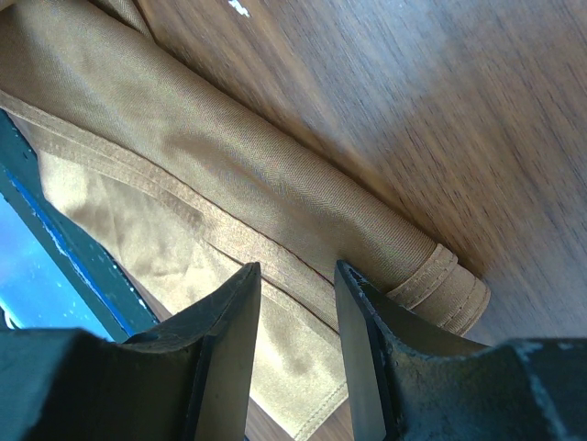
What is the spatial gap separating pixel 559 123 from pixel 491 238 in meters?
0.04

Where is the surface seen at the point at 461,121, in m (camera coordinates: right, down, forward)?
(0.045, -0.029, 0.100)

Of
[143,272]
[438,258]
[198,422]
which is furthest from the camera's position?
[143,272]

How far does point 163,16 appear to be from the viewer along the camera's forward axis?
0.14m

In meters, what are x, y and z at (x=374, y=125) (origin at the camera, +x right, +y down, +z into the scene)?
(0.024, -0.032, 0.115)

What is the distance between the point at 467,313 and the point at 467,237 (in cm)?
2.7

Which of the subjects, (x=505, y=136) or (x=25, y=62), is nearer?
(x=505, y=136)

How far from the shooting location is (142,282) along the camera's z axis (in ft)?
0.78

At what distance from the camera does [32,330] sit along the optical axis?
0.04 m

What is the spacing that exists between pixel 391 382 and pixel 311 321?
118 millimetres

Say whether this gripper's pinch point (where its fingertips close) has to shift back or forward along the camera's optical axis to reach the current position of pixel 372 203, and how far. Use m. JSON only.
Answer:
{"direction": "back", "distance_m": 0.024}

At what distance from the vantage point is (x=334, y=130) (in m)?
0.12

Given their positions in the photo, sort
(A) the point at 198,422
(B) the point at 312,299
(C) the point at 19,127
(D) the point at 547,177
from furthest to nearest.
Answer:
(C) the point at 19,127 → (B) the point at 312,299 → (D) the point at 547,177 → (A) the point at 198,422

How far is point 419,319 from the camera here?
87 mm

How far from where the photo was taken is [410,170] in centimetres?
11.5

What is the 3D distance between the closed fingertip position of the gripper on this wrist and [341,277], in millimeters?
27

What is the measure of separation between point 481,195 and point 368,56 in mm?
53

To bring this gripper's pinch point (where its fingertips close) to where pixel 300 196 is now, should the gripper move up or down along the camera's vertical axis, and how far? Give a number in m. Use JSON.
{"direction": "up", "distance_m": 0.029}

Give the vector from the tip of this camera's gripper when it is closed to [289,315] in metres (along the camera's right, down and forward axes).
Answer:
(-0.004, 0.027, 0.034)

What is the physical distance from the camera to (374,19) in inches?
3.94

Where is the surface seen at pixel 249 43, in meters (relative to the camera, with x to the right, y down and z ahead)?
(-0.018, -0.064, 0.126)

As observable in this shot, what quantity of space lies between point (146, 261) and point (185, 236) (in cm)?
4.9

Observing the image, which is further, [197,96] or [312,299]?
[312,299]

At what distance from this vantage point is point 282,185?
141mm

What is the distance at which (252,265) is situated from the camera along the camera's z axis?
13.7cm

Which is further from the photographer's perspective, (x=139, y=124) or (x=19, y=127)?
(x=19, y=127)

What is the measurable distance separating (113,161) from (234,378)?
0.487ft
